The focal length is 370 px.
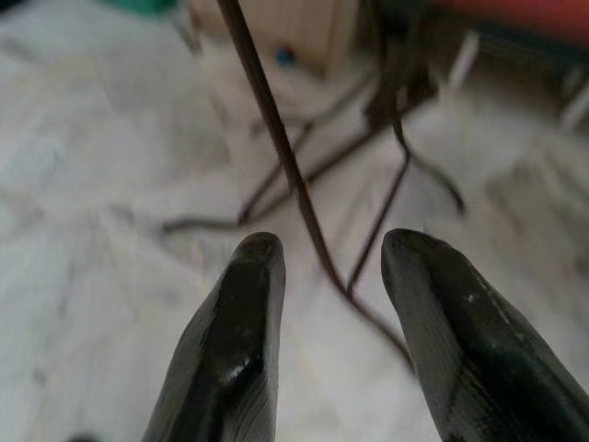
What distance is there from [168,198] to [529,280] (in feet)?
2.84

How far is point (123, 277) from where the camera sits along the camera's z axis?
805mm

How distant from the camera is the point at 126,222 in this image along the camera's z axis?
86.8cm

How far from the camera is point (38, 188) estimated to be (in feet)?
2.95

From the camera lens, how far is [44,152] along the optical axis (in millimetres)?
957

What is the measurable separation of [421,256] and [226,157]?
0.94 meters

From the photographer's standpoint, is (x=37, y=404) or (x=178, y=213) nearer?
(x=37, y=404)

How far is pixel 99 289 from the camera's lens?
791 mm

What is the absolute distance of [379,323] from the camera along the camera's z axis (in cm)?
78.0

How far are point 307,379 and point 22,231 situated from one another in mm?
708

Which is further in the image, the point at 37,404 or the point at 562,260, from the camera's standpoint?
the point at 562,260

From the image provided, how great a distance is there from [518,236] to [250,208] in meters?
0.66

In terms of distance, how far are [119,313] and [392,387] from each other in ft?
1.86

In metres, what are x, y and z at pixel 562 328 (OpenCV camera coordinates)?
(0.577, 0.237, 0.804)

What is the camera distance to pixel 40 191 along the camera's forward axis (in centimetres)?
89.7

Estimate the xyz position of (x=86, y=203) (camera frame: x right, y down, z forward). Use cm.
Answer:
(-49.2, -3.3, 88.8)

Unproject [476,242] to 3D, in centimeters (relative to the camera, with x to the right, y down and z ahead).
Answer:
(43.8, 6.0, 90.2)

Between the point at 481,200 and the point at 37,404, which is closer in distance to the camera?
the point at 37,404

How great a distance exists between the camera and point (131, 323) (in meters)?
0.76

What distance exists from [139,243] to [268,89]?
54.7 cm

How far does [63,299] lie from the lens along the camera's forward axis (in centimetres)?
77.8
